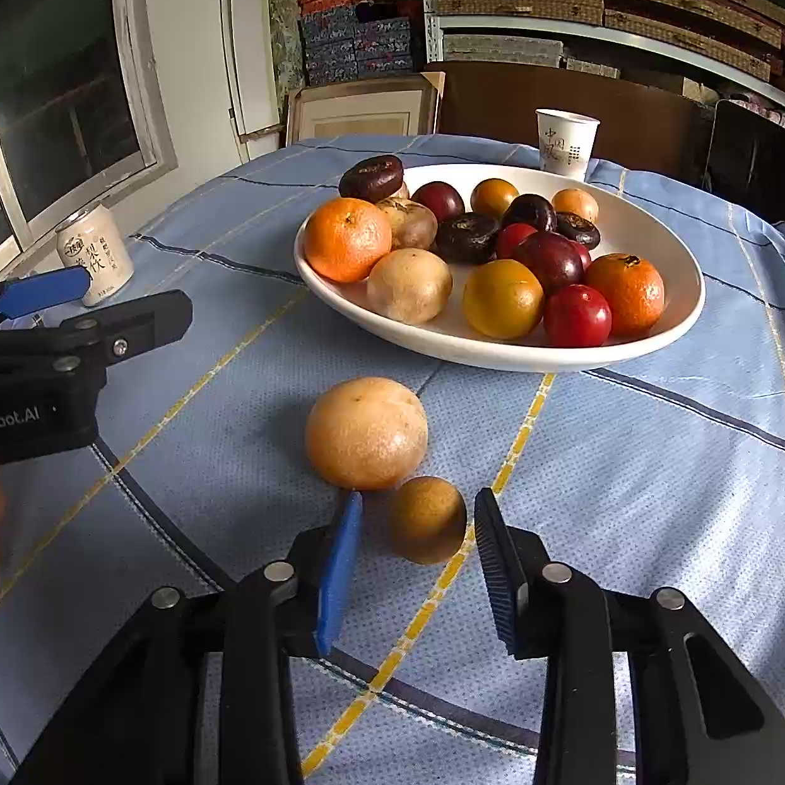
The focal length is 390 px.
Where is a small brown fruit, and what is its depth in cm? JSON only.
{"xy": [427, 519], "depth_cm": 11.4}
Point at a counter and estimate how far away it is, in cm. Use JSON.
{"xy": [700, 476], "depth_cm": 13.9}
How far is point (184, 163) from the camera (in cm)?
100.5
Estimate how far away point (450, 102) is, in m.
1.01
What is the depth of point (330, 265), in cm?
18.6
